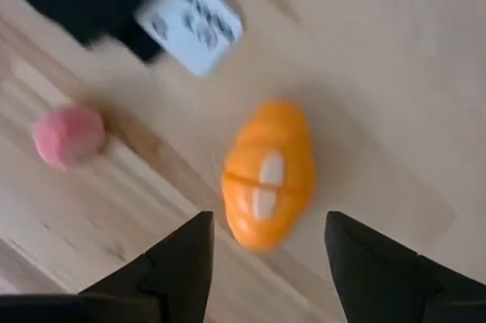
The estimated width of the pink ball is 31 millimeters.
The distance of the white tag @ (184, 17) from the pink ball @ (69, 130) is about 77 millimeters.
